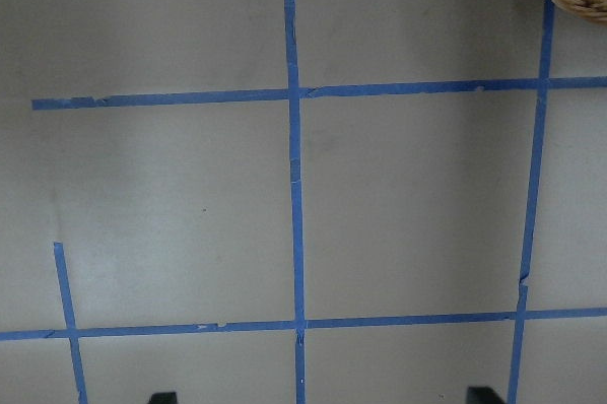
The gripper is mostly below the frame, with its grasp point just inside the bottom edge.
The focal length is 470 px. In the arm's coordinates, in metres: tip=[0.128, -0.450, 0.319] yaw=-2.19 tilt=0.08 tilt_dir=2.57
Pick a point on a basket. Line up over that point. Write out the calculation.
Basket: at (585, 2)
Spot straight below the gripper: (295, 226)
Gap right in the picture ≈ 0.223 m
Gap up in the picture ≈ 0.185 m
Picture right, in the arm's axes = (cos(yaw), sin(yaw)) = (cos(-2.19), sin(-2.19)) = (-0.580, -0.814)
Picture up, in the arm's axes = (-sin(yaw), cos(yaw)) = (0.814, -0.580)
Move = gap right × picture right + gap up × picture up = 0.223 × (-0.580, -0.814) + 0.185 × (0.814, -0.580) = (0.021, -0.289) m
New position = tip + move = (0.128, -0.450) + (0.021, -0.289) = (0.149, -0.739) m
Length of the move = √(0.021² + (-0.289)²) = 0.290 m
Lined up to begin with (within 0.02 m)? 0.290 ≥ 0.02, so no
